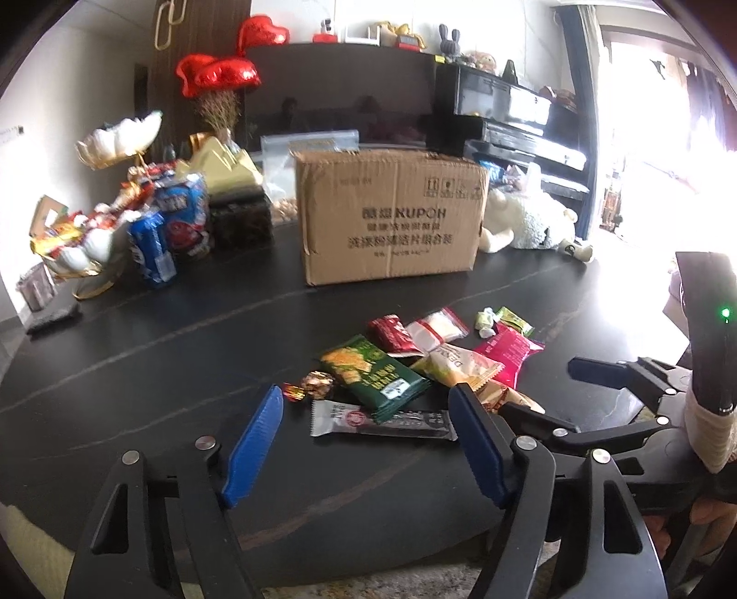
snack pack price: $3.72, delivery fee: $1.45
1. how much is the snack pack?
$3.72
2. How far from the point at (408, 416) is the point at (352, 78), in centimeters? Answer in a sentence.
In the real scene, the point at (352, 78) and the point at (408, 416) are separated by 181 cm, point to point.
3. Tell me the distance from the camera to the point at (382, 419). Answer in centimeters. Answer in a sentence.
The depth of the point at (382, 419) is 19 cm.
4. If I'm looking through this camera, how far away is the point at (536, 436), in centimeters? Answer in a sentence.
The depth of the point at (536, 436) is 11 cm.
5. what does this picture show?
a robot gripper is reaching toward a small pile of wrapped snacks on a dark table, with a cardboard box behind them.
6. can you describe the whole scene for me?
a black table holds a scattered pile of wrapped snacks in front of a gripper with blue pads, and another robot arm sits on the right. behind the snacks there's a cardboard box, with a blue can and more packaged snacks off to the left. further back are a big dark screen, red heart balloons, some small figures and a white plush toy near a bright doorway.
